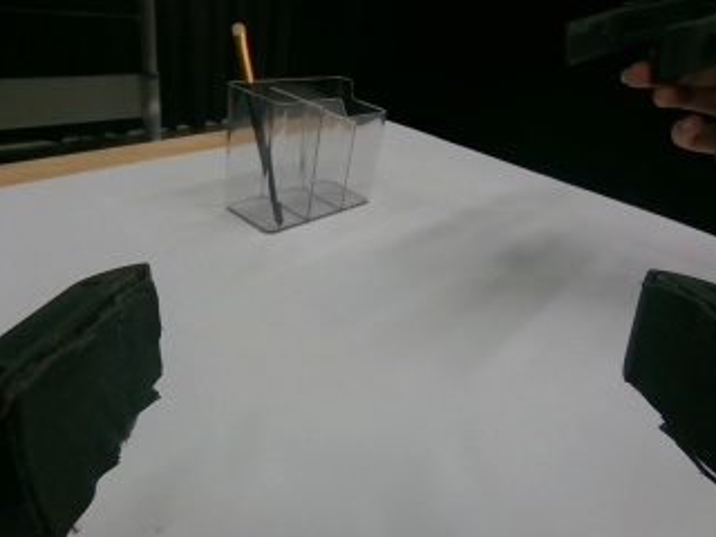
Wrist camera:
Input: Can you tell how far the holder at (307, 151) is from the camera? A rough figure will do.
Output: Roughly 37 cm
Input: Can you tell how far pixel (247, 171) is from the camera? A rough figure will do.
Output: Roughly 38 cm
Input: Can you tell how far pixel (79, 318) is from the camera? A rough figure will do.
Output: Roughly 7 cm
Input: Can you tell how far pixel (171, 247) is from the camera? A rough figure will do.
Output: Roughly 34 cm
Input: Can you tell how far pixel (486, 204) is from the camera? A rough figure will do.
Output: Roughly 51 cm
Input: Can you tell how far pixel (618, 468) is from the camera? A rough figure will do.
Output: Roughly 24 cm
